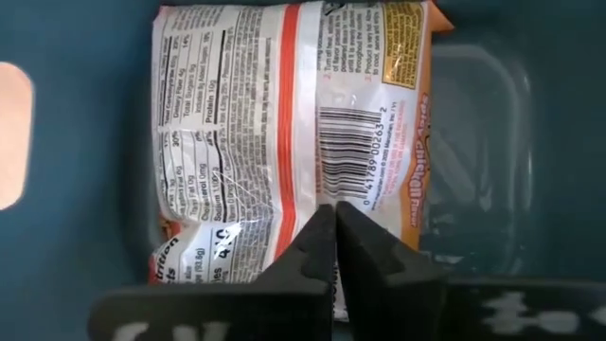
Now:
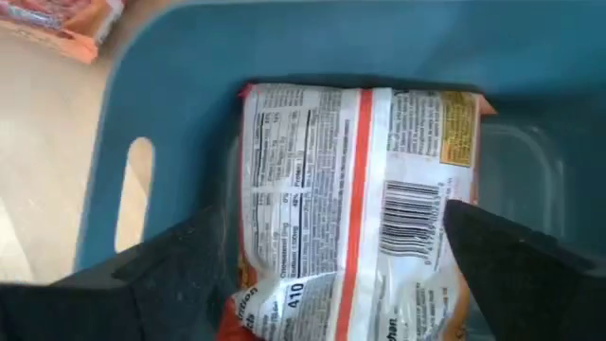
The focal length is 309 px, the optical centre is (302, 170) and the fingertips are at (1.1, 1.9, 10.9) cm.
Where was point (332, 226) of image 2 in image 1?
[258, 169]
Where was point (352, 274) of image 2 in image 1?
[290, 218]
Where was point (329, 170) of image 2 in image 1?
[247, 101]
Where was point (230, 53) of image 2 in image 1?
out of view
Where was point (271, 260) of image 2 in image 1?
[189, 206]
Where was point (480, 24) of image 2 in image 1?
out of view
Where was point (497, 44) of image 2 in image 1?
out of view
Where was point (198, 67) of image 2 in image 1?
out of view
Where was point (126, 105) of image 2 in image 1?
out of view
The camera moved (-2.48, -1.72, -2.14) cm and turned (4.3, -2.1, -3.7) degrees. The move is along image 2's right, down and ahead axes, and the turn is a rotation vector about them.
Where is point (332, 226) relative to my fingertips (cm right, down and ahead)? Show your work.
In image 1: (258, 169)
Lens distortion: small
Without the rotation = (258, 169) rotated by (-4.3, 2.1, 3.7) degrees = (269, 190)
Parallax in x = 269 − 332 = -63 px
Pixels from centre = 269 − 302 = -33 px
Depth = (focal length × move right − pixels from centre × move ahead) / parallax = (309 × (-2.48) − (-33) × (-2.14)) / (-63) = (-766.32 − 70.62) / (-63) = -836.94 / (-63) = 13.3 cm
Right of the camera = (x − centre x) × depth / focal length = (332 − 302) × 13.3 / 309 = 1.3 cm
Down from the camera = (y − centre y) × depth / focal length = (226 − 170) × 13.3 / 309 = 2.4 cm
From the fingertips = (right, down, depth) − fingertips = (1.3, 2.4, 13.3) − (1.1, 1.9, 10.9) = (0.2, 0.5, 2.4) cm
Would the fingertips close on that exact spot? no
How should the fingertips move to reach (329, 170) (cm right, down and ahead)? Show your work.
In image 1: (247, 101)
Lens distortion: small
Without the rotation = (247, 101) rotated by (-4.3, 2.1, 3.7) degrees = (263, 122)
Parallax in x = 263 − 329 = -66 px
Pixels from centre = 263 − 302 = -39 px
Depth = (focal length × move right − pixels from centre × move ahead) / parallax = (309 × (-2.48) − (-39) × (-2.14)) / (-66) = (-766.32 − 83.46) / (-66) = -849.78 / (-66) = 12.9 cm
Right of the camera = (x − centre x) × depth / focal length = (329 − 302) × 12.9 / 309 = 1.1 cm
Down from the camera = (y − centre y) × depth / focal length = (170 − 170) × 12.9 / 309 = 0.0 cm
From the fingertips = (right, down, depth) − fingertips = (1.1, 0.0, 12.9) − (1.1, 1.9, 10.9) = (0.0, -1.9, 2.0) cm
Would the fingertips close on that exact spot? no
